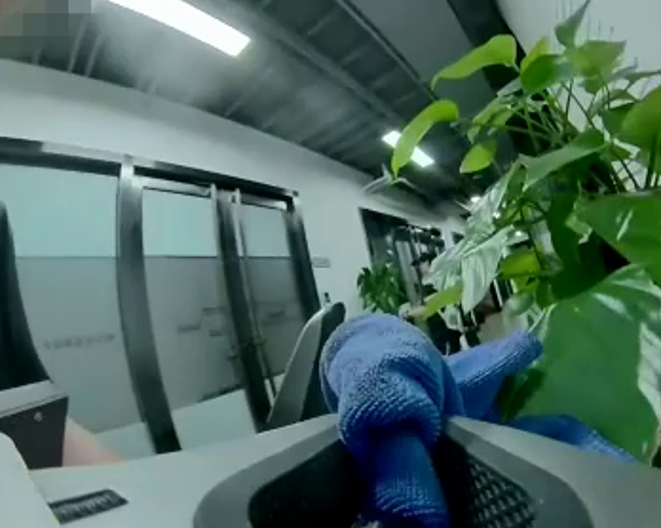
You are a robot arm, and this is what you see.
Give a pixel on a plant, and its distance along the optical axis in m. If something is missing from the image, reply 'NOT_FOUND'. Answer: column 608, row 219, 0.2m
